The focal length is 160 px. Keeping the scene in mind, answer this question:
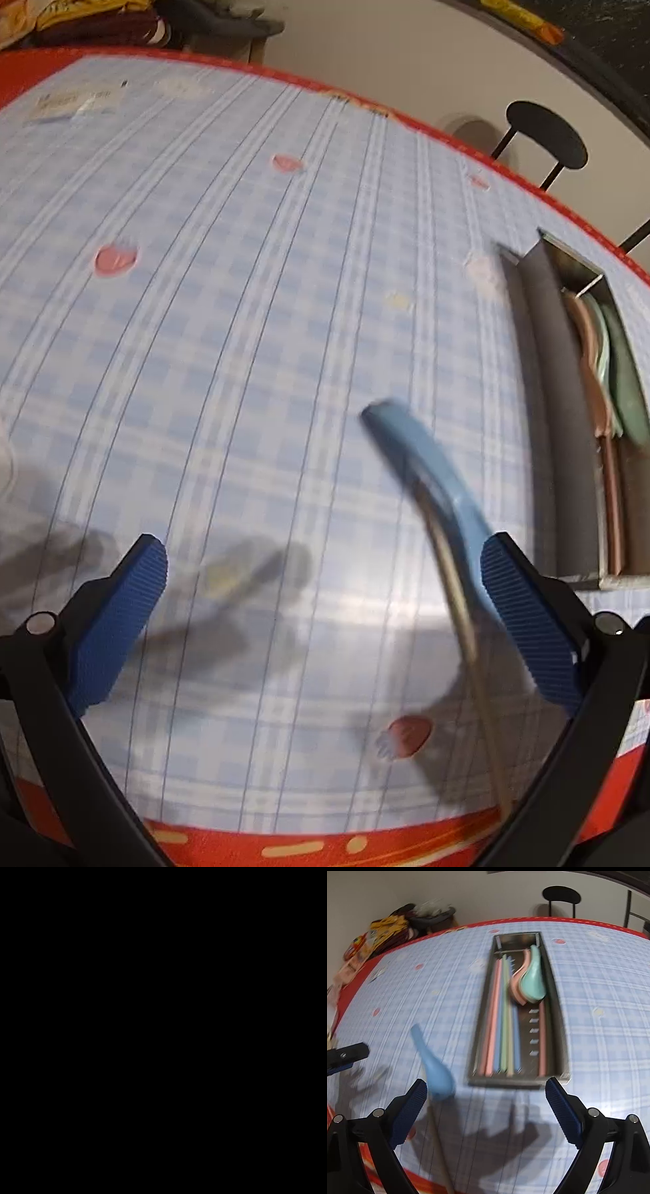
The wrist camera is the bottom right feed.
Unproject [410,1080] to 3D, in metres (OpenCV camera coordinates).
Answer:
(-0.114, 0.070, 0.209)

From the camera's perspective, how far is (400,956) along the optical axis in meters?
0.46

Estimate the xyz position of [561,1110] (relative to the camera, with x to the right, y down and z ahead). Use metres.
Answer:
(0.045, 0.047, 0.082)

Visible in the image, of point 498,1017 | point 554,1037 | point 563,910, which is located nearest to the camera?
point 554,1037

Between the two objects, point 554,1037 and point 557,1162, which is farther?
point 554,1037

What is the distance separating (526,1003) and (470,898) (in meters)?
1.14

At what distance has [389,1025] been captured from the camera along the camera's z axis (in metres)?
0.28

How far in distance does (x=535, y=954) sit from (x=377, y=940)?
0.91 metres

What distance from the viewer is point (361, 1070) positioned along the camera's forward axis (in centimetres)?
24.2

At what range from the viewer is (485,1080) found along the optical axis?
146mm

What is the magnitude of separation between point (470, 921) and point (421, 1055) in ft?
3.97

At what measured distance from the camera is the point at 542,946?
0.24m

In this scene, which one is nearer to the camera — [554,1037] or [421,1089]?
[421,1089]

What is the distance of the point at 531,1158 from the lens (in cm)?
12.8

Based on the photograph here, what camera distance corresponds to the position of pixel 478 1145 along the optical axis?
148 mm

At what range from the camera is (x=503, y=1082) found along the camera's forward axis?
143 mm

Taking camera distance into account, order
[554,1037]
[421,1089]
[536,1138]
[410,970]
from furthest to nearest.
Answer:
[410,970] → [554,1037] → [536,1138] → [421,1089]

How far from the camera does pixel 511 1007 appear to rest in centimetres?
22.7

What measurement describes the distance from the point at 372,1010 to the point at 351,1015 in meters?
0.13

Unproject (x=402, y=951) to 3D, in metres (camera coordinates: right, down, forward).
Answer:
(-0.320, -0.307, 0.489)

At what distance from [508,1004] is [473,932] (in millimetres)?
323

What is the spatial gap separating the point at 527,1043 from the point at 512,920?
1.395 ft

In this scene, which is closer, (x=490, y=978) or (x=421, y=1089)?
(x=421, y=1089)
